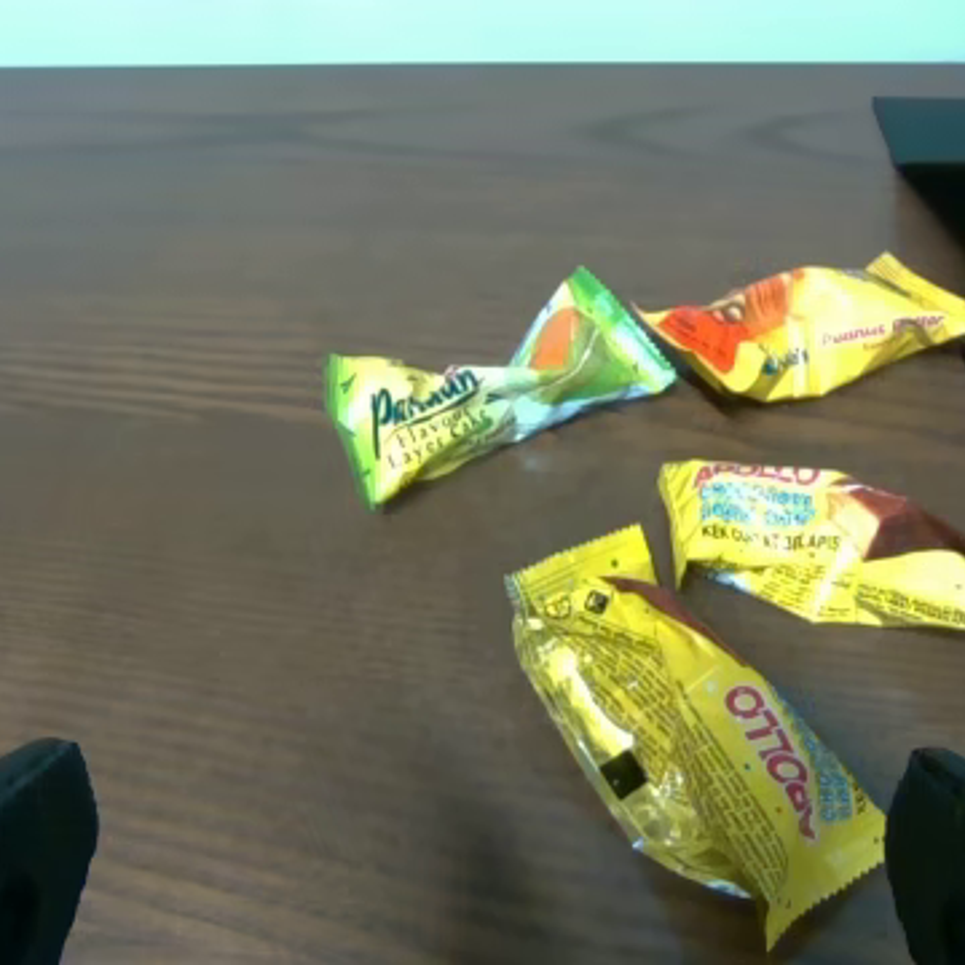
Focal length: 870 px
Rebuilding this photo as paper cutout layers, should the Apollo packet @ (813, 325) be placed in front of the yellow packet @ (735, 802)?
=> no
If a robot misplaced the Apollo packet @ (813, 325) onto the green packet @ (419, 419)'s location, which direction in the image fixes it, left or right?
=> right
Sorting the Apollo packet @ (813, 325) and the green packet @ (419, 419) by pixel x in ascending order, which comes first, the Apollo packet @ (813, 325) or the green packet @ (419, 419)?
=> the green packet
